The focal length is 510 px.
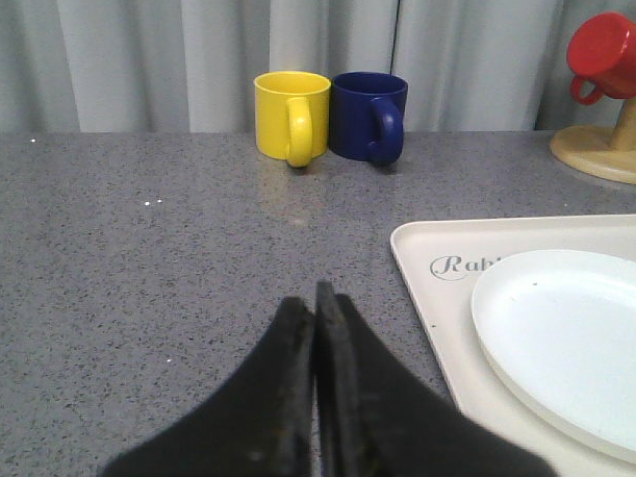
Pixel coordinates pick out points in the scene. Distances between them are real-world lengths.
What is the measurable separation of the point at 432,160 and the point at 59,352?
436 mm

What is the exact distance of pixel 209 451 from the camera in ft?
0.202

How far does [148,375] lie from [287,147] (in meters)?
0.307

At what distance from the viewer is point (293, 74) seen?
2.012 ft

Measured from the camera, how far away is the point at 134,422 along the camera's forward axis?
0.293 metres

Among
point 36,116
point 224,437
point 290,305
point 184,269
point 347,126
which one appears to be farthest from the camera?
point 36,116

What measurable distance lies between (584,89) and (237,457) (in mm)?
631

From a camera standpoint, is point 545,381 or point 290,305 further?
point 545,381

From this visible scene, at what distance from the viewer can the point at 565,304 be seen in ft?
1.268

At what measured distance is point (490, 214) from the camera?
1.642 feet

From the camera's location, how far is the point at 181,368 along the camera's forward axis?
0.326 meters

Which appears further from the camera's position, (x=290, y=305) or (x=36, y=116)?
(x=36, y=116)

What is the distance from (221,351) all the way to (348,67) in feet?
1.391

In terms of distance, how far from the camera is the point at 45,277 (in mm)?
396

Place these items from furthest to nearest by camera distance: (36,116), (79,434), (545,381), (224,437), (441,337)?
(36,116)
(441,337)
(545,381)
(79,434)
(224,437)

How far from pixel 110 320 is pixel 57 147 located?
0.333 metres

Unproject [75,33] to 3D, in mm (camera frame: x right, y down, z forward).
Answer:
(-276, -233, 573)

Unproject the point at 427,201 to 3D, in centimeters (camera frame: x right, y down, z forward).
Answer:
(11.1, -3.8, 51.7)

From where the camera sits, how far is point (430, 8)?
59.4 cm

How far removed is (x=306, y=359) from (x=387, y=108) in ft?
1.563

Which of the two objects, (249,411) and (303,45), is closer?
(249,411)

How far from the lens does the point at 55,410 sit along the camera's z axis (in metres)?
0.298

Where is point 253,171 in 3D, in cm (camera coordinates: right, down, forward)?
(-7.2, -7.5, 56.2)
